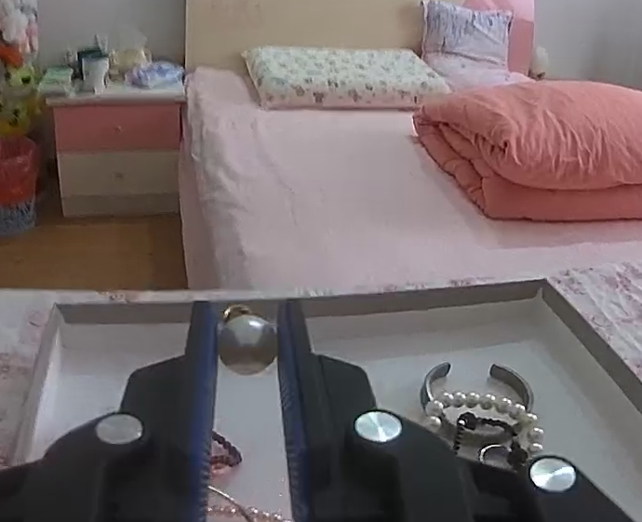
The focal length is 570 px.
(1) The nightstand near column 115, row 146 to the surface at column 77, row 125, how far? Answer in m. Number only.
Solution: 0.15
(2) Is the surface at column 116, row 23 more than 1.2 m from where the picture was taken?
Solution: yes
(3) closer to camera: the red bin near column 2, row 183 or the folded orange quilt near column 556, row 140?
Solution: folded orange quilt
(4) Check whether the distance from the camera to the shallow white tray near column 627, row 378 is below 0.1 m.
Solution: no
(5) Estimate the camera's range to the surface at column 77, row 125. Answer in m. Number only.
Solution: 1.74
(6) Hey, which is nearer the camera, the surface at column 610, row 362 or the nightstand near column 115, row 146?
Solution: surface at column 610, row 362
(7) The bed near column 342, row 179 — depth? Answer in m. Number only.
Solution: 1.34
(8) Estimate how far from the lens the large pearl ornament near column 247, row 347 is. Answer in m. Number only.
Solution: 0.13
